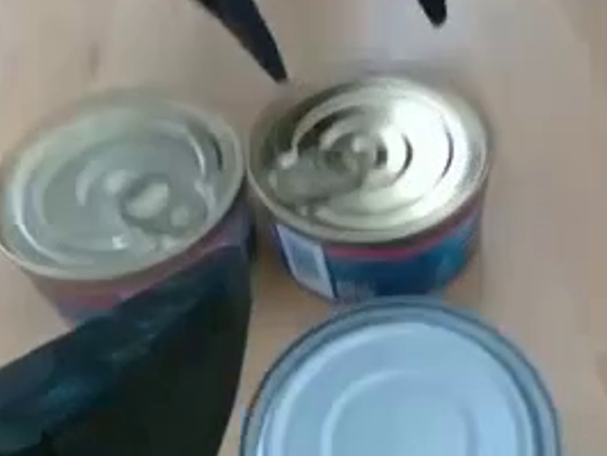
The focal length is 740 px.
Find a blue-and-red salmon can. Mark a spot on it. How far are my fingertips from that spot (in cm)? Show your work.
Where the fingertips would meet: pixel (472, 287), depth ≈ 10.9 cm
Blue-and-red salmon can: pixel (117, 202), depth ≈ 25.8 cm
Ahead = object depth - fingertip depth = 25.8 - 10.9 = 14.9 cm
Right of the fingertips ≈ -10.9 cm
Down from the fingertips ≈ -0.4 cm
Straight-line distance = √(ahead² + right² + down²) = √(14.9² + (-10.9)² + (-0.4)²) = 18.5 cm
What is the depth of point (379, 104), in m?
0.286
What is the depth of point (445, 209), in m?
0.246
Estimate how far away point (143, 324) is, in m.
0.079
